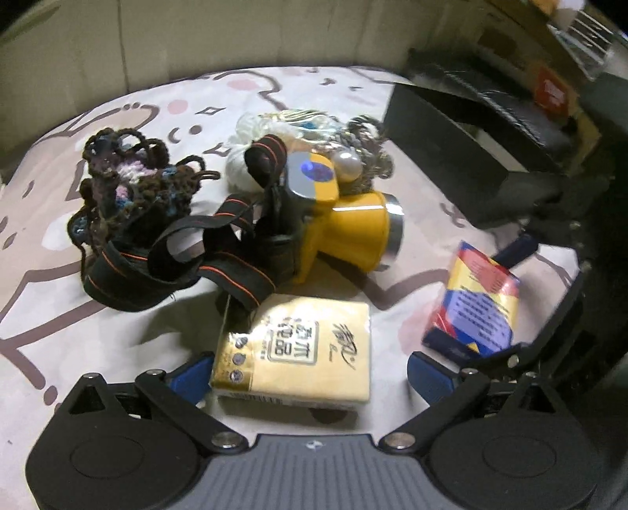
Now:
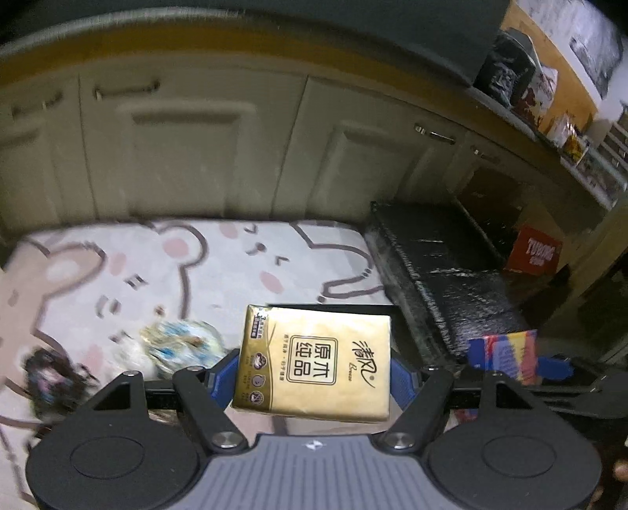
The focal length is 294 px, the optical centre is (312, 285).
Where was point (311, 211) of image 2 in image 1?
[359, 59]
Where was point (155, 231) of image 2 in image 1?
[211, 80]
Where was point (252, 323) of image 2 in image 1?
moved
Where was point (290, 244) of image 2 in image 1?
[356, 80]
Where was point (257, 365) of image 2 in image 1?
moved
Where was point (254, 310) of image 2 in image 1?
moved
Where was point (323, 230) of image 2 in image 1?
[375, 73]
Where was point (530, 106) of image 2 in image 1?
out of view
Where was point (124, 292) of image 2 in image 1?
[201, 120]
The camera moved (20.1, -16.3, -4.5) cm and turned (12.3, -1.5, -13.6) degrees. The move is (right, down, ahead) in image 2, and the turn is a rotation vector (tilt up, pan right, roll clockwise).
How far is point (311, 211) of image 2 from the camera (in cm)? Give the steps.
In image 1: (359, 59)
Lens distortion: too large to triangulate
Estimated depth ≈ 58.0 cm
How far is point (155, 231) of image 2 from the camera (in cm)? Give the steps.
In image 1: (211, 80)
Lens distortion: too large to triangulate
Estimated depth ≈ 45.6 cm
